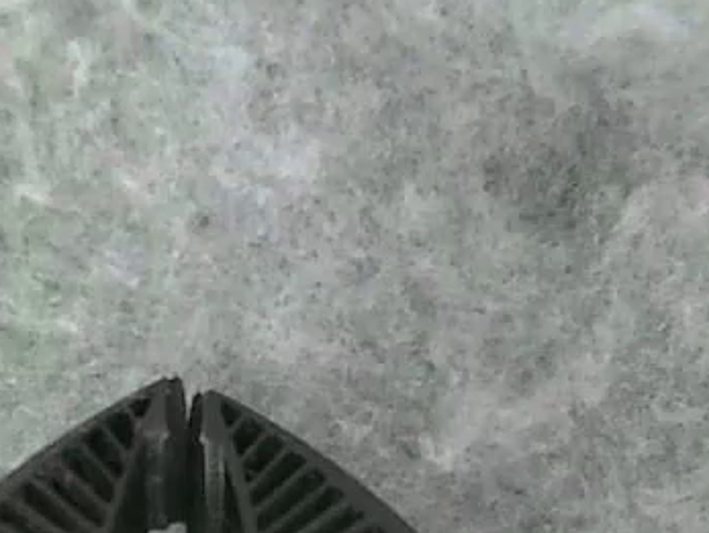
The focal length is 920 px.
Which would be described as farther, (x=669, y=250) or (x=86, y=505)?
(x=669, y=250)

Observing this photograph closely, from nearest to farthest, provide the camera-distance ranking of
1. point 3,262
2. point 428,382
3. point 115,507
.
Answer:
point 115,507 < point 3,262 < point 428,382

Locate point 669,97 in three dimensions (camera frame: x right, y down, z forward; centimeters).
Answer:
(5.1, -2.7, 15.6)

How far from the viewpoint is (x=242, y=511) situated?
0.102 m

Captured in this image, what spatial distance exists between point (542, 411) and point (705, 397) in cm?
3.0

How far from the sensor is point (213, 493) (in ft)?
0.363

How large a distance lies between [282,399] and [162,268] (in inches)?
1.03

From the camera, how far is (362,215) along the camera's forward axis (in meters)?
0.139

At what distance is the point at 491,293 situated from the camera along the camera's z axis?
5.73 inches

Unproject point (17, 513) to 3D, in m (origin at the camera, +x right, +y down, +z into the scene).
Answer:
(-0.036, 0.026, 0.095)

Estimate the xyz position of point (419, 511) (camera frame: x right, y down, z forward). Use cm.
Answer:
(1.0, 3.7, 14.2)

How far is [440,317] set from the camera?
14.3cm

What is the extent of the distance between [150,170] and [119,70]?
1.5cm

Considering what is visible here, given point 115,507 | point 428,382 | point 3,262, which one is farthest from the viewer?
point 428,382

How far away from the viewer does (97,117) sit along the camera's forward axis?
125 mm

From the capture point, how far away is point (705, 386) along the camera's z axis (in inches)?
6.25

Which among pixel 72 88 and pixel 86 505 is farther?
pixel 72 88

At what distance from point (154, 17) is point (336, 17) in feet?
0.089

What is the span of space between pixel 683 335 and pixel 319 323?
0.062 metres

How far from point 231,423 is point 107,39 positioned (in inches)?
2.19

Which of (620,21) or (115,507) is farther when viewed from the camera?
(620,21)

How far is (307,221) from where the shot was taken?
0.136 meters

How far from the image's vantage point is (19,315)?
0.122 m
